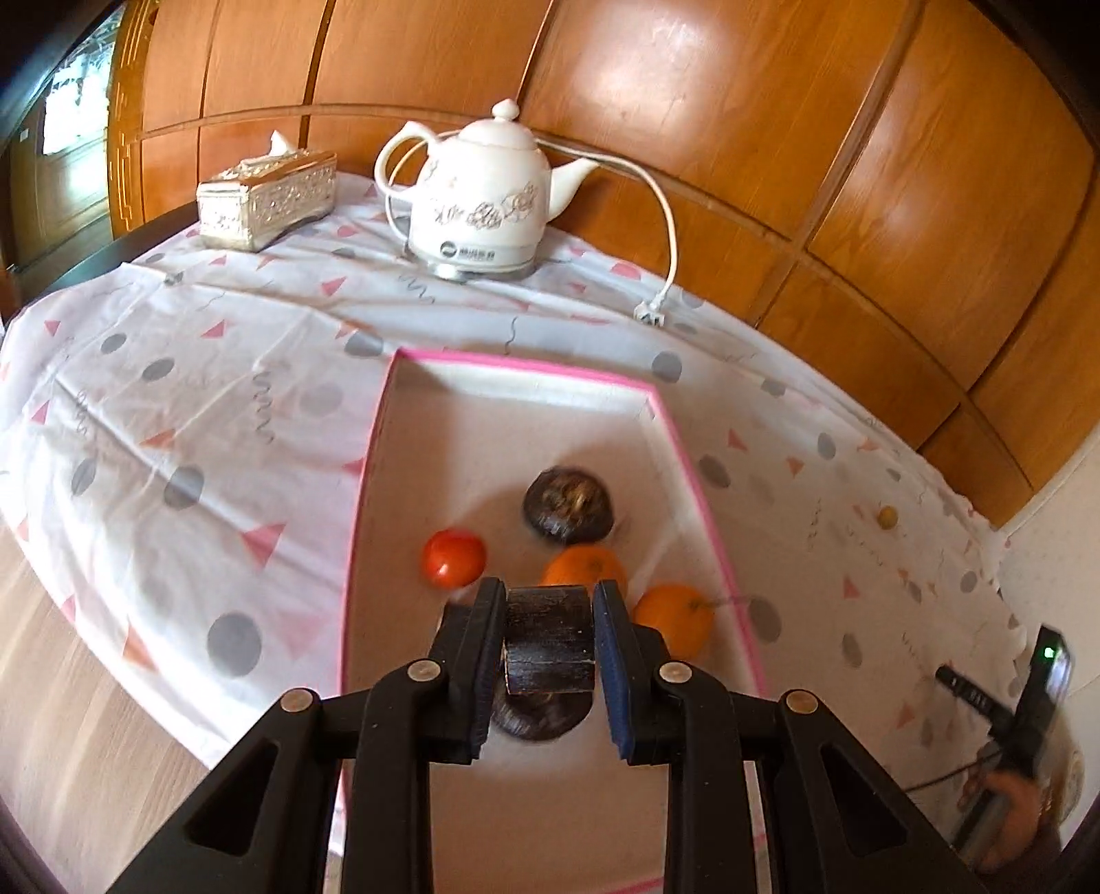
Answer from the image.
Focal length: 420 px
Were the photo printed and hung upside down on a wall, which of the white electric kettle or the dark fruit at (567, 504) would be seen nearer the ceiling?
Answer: the dark fruit
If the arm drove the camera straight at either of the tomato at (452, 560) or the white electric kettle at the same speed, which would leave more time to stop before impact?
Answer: the white electric kettle
